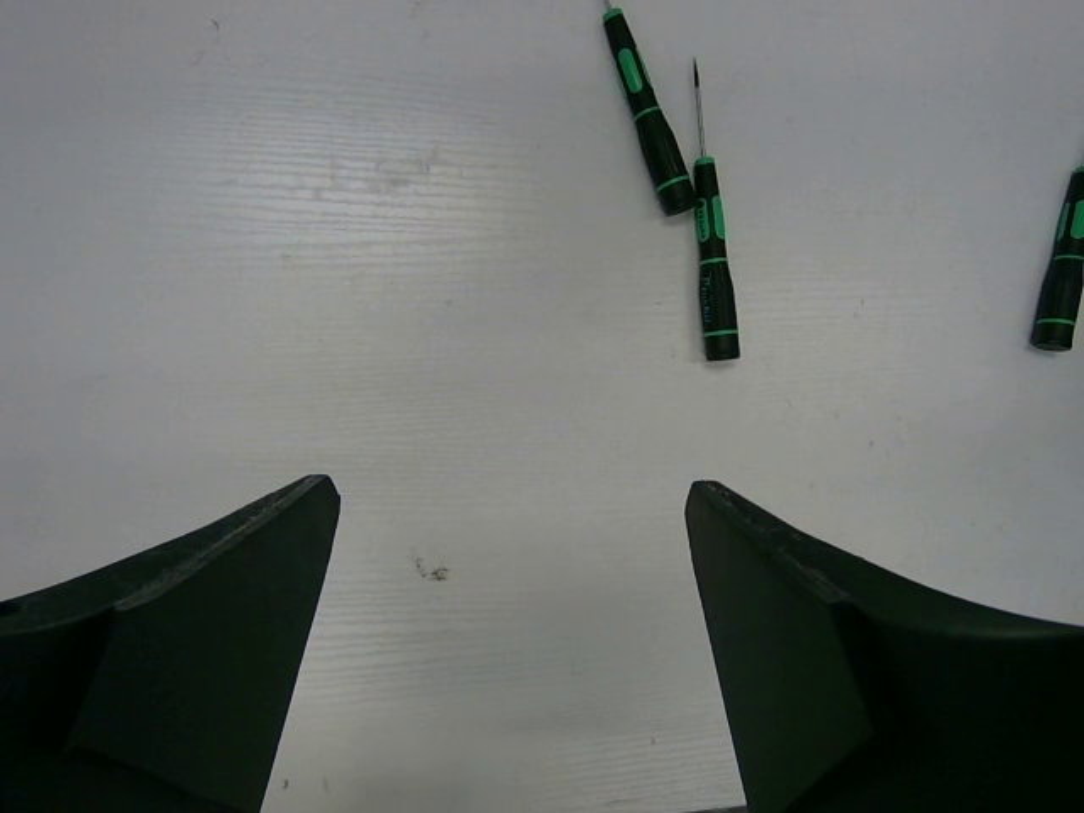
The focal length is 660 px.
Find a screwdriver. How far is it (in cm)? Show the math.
Position in the image: (717, 287)
Endpoints: (693, 62), (722, 360)
Size in pixels = √((722 − 693)² + (360 − 62)²) = 299 px
Physical size ≈ 14.5 cm
Distance = focal length × physical size ÷ size in pixels = 660 × 14.5 ÷ 299 = 32.0 cm
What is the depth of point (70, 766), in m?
0.068
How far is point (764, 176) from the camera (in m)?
0.326
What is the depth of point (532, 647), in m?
0.326
